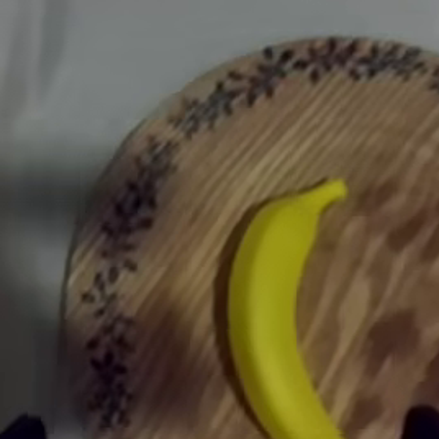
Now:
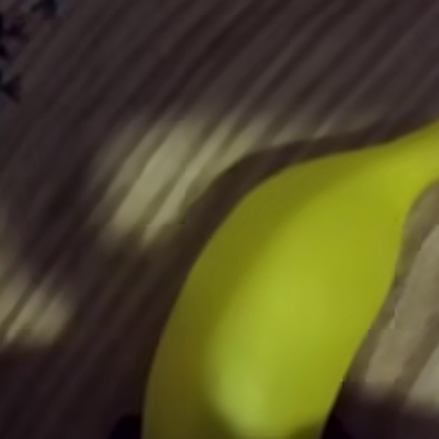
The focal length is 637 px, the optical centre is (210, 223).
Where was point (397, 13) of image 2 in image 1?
[326, 139]
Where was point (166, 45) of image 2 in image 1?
[237, 154]
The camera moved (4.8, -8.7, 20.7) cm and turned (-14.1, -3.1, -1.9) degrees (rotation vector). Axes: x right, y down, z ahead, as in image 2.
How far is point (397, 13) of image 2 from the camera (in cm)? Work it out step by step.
In image 1: (326, 139)
Lens distortion: too large to triangulate
Depth by eye: about 14.0 cm
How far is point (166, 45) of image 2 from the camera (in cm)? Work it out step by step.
In image 1: (237, 154)
Lens distortion: too large to triangulate
Depth by eye: about 14.0 cm
